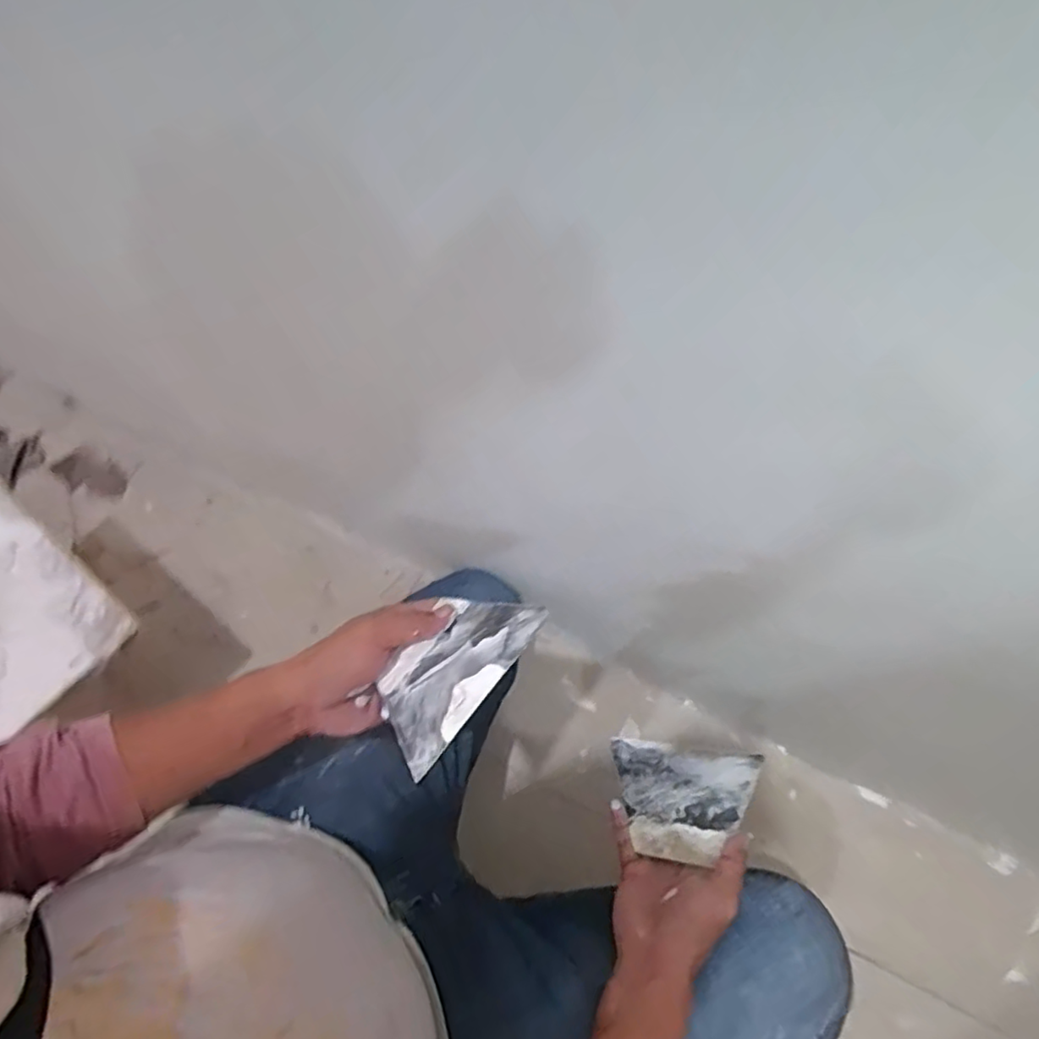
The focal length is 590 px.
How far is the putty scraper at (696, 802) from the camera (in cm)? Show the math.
Opposite edges: (612, 760), (763, 761)
True span ≈ 13.9 cm
Span in the image = √((763 - 612)² + (761 - 760)²) = 151 px
Distance = focal length · true span / span in the image = 590 · 13.9 / 151 = 54.3 cm
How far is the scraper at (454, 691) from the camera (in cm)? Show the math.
Opposite edges: (546, 609), (411, 779)
True span ≈ 15.5 cm
Span in the image = √((546 - 411)² + (779 - 609)²) = 217 px
Distance = focal length · true span / span in the image = 590 · 15.5 / 217 = 42.1 cm
